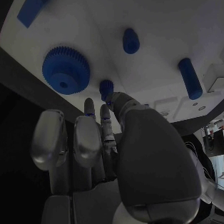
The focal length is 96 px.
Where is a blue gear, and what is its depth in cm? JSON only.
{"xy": [66, 68], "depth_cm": 8.9}
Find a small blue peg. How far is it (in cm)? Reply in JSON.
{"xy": [106, 88], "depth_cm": 13.1}
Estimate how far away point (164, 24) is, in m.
0.058
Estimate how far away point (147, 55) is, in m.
0.086
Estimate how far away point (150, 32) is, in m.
0.066
